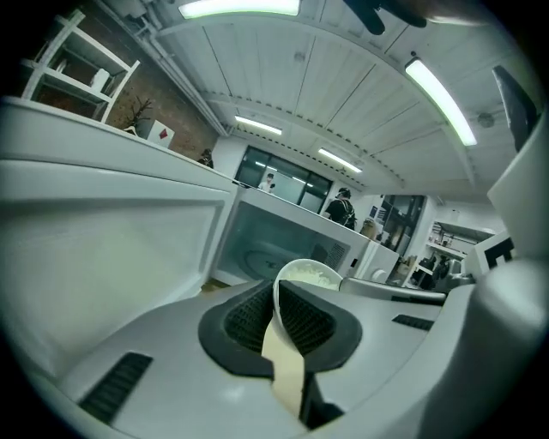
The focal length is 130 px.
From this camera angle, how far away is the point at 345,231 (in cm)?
27.7

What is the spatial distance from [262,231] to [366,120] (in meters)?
2.583

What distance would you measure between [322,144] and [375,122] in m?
1.668

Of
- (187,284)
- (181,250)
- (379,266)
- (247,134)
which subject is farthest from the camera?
(247,134)

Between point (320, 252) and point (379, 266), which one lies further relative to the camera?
point (320, 252)

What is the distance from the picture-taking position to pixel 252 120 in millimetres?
2541

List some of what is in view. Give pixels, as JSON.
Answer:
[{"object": "thin bowl", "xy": [306, 273]}]

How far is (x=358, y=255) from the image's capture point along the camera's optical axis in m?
0.284

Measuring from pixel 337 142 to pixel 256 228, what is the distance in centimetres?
294.3

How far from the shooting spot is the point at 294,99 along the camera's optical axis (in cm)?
188.4

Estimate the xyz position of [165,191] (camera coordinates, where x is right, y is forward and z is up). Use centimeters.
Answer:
(-9.5, 9.2, 2.3)

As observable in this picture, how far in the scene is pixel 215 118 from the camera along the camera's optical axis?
110.61 inches

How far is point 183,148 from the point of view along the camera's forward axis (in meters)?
2.735

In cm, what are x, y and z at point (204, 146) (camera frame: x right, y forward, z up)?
(-224.7, 352.5, 230.2)

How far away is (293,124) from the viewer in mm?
2435

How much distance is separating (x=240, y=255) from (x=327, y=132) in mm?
3095

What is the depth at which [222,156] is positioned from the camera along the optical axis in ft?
13.682

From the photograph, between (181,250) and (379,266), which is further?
(379,266)
